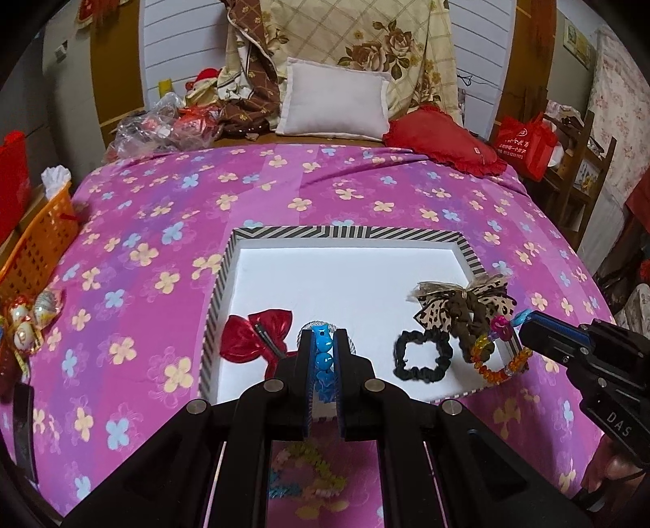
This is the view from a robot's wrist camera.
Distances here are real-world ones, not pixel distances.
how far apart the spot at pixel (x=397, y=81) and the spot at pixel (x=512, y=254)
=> 84.7 centimetres
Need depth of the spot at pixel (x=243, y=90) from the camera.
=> 69.2 centimetres
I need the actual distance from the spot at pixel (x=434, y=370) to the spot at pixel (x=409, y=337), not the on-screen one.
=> 4.5 centimetres
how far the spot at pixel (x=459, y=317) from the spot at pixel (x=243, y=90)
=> 94.9 centimetres
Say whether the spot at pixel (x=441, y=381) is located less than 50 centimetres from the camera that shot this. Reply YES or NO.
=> YES
